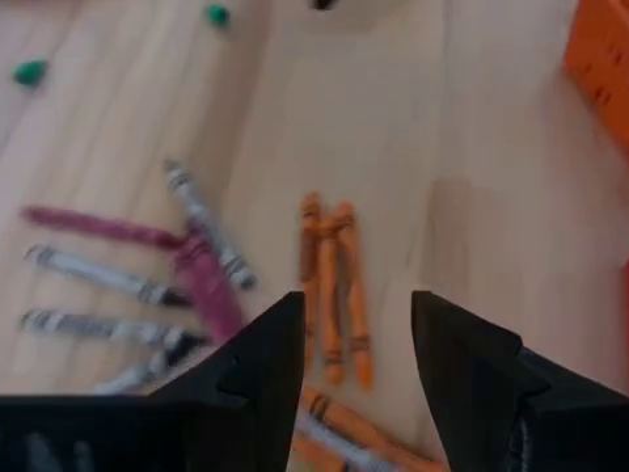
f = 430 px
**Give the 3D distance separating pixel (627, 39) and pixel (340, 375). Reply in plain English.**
Roughly 20 cm.

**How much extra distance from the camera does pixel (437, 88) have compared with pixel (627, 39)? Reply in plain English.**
Approximately 6 cm.

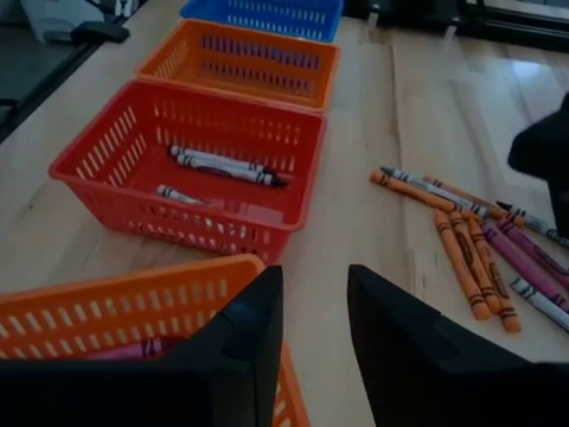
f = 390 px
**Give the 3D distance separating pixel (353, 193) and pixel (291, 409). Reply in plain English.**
Roughly 19 cm.

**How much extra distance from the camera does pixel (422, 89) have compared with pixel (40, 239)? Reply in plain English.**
Approximately 18 cm.

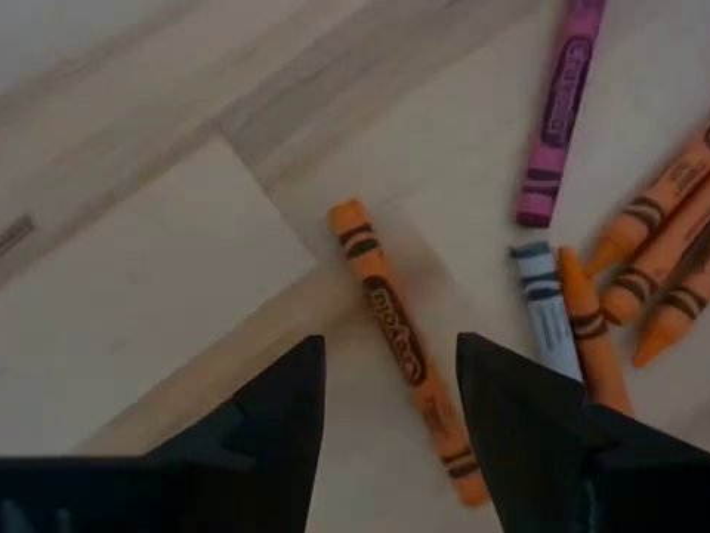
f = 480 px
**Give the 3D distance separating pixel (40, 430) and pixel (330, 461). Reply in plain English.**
Roughly 7 cm.

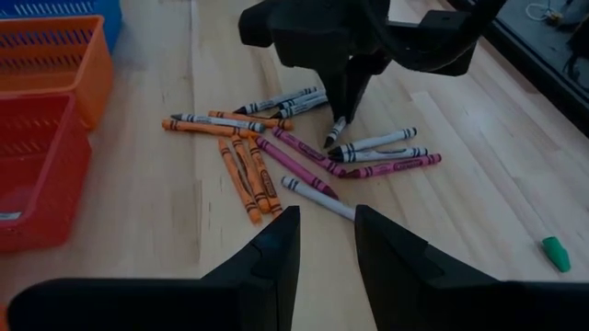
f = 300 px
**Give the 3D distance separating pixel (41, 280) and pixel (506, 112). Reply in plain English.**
Roughly 44 cm.

